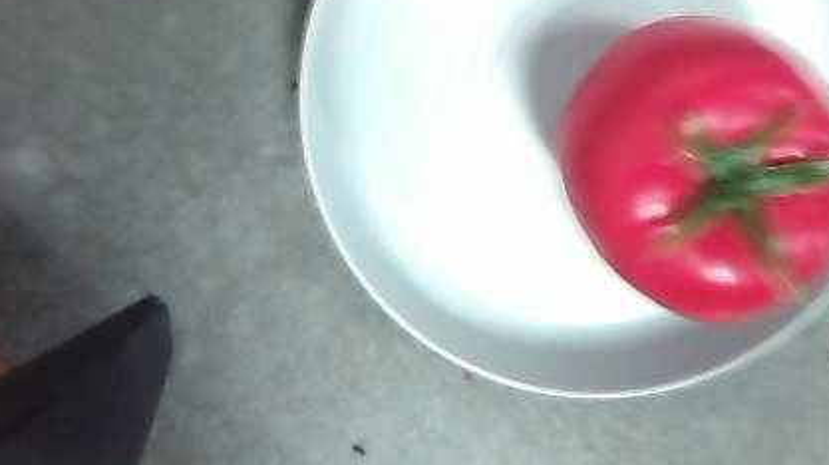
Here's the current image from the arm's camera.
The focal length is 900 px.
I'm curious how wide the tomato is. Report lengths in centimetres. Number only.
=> 8.1
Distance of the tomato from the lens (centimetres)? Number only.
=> 22.4
